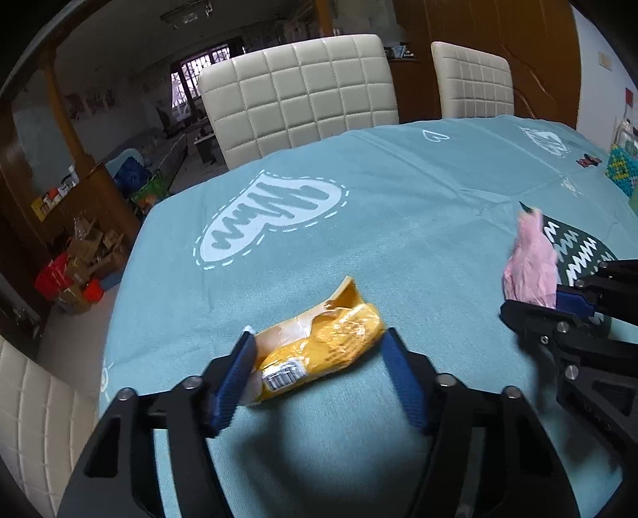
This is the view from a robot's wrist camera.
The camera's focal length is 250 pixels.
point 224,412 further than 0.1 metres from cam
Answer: No
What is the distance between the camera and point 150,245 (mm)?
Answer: It's roughly 265 millimetres from the lens.
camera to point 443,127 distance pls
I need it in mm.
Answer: I'd estimate 351 millimetres.
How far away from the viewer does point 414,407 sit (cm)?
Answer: Roughly 7.1 centimetres from the viewpoint.
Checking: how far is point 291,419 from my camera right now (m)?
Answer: Roughly 0.115 metres from the viewpoint.
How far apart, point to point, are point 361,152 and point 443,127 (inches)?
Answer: approx 7.9 inches
